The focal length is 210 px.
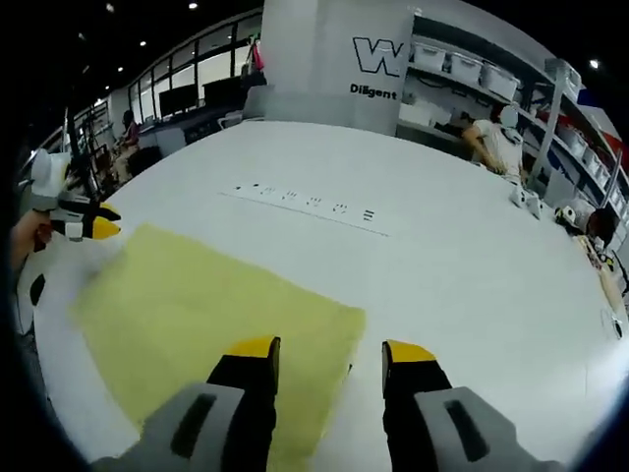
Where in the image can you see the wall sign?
[377, 64]

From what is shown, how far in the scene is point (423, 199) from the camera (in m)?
0.354

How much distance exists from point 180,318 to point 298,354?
122 mm

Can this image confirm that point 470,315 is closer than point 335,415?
No

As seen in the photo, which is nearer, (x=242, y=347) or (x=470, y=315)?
(x=242, y=347)

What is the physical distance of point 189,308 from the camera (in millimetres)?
167

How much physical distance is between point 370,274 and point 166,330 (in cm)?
22.3

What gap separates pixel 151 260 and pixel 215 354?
0.169 m

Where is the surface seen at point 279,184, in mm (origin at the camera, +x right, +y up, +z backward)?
(-84, 111, -352)

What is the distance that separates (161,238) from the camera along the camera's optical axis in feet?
0.760

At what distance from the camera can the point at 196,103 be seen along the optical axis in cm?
193.6

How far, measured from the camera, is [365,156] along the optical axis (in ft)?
1.593

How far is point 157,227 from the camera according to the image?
255 mm

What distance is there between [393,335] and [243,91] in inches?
107.52

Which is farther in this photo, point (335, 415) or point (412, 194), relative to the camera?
point (412, 194)

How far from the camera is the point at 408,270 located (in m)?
0.226

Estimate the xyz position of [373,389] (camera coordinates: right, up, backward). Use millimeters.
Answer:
(38, -115, -134)

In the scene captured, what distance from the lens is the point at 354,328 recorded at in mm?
171
